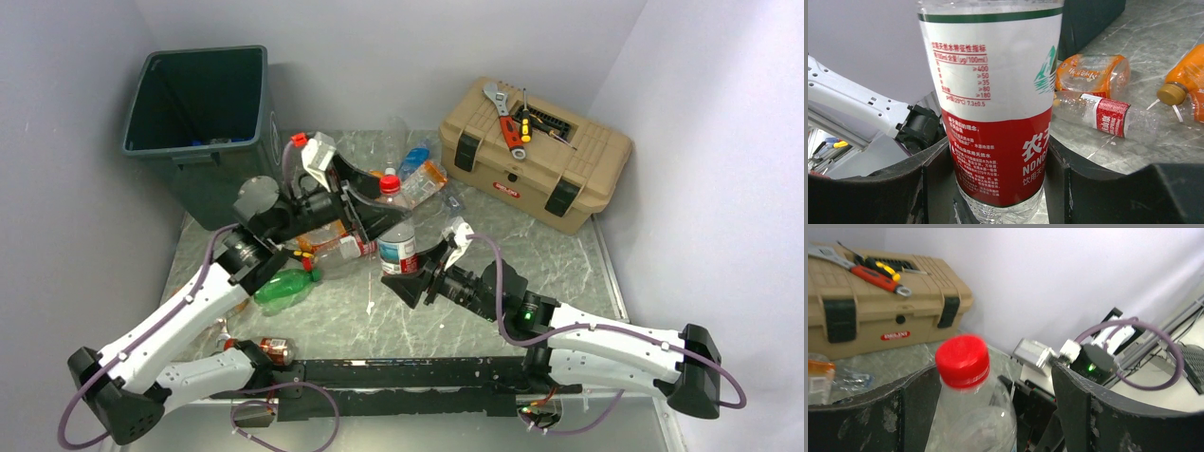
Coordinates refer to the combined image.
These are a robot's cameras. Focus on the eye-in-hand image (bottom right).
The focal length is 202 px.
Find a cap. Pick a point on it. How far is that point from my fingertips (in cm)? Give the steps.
Where the fingertips would meet: at (997, 364), depth ≈ 14.9 cm
Cap: at (962, 361), depth ≈ 12.0 cm
Forward = object depth − fingertip depth = 12.0 − 14.9 = -2.9 cm
Right of the fingertips ≈ -2.0 cm
Down from the fingertips ≈ -0.6 cm
Total distance = √(forward² + right² + down²) = √((-2.9)² + (-2.0)² + (-0.6)²) = 3.6 cm
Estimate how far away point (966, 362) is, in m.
0.120
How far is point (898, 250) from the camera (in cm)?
75.1
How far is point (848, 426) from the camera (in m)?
0.060
